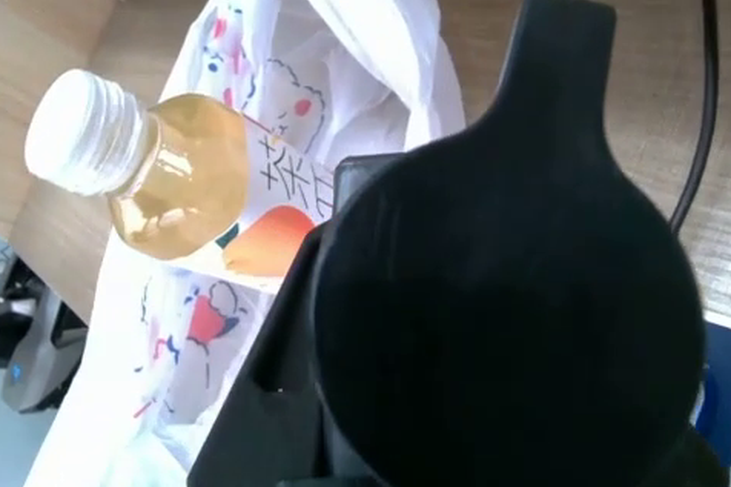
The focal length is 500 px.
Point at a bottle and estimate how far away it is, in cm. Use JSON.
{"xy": [217, 195], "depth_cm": 19.3}
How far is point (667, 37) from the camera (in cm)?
24.1
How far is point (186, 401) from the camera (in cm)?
33.7
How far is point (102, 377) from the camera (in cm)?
24.9
